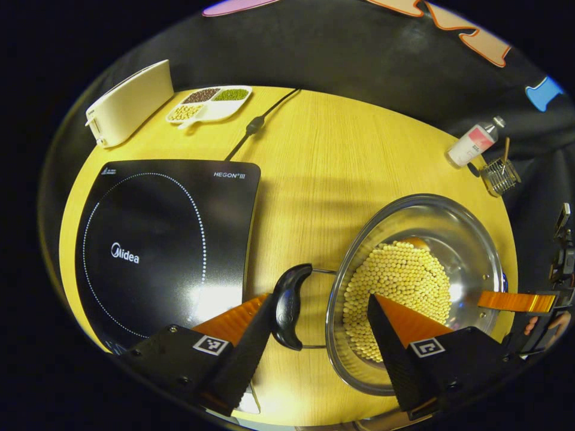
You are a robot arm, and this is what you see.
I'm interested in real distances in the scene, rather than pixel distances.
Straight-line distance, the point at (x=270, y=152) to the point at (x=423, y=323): two hundred eighty-five millimetres.
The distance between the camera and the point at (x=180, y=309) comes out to one hundred thirty-three millimetres.
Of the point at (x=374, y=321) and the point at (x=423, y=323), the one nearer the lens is the point at (x=423, y=323).
